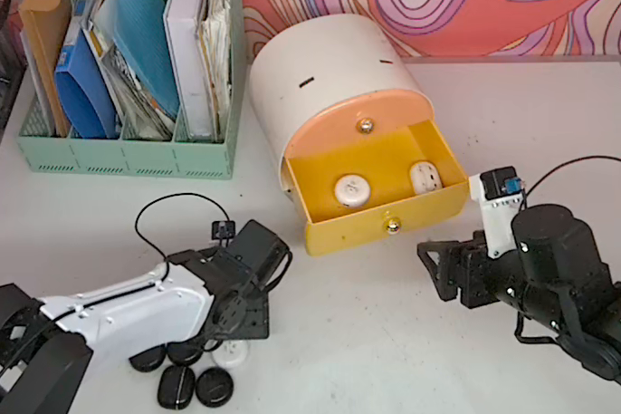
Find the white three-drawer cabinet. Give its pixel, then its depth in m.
(300, 67), 0.926 m
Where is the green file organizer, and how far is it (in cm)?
(220, 158), 101.7 cm
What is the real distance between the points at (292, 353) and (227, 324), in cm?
23.8
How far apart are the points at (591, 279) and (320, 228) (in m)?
0.320
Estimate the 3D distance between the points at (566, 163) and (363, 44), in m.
0.337
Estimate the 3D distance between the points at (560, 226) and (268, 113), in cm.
46.2
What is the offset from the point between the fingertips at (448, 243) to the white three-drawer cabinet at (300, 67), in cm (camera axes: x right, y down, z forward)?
-18.1, -22.4, 11.7
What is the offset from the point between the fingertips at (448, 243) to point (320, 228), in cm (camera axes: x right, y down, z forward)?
-15.6, -1.7, 0.2
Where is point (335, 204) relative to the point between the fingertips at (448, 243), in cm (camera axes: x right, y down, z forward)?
-13.3, -3.5, 10.4
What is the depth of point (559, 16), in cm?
119.7
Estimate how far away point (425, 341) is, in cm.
90.1
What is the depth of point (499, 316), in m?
0.707
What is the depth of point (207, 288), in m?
0.629
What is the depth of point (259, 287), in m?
0.748
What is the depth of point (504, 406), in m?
0.858
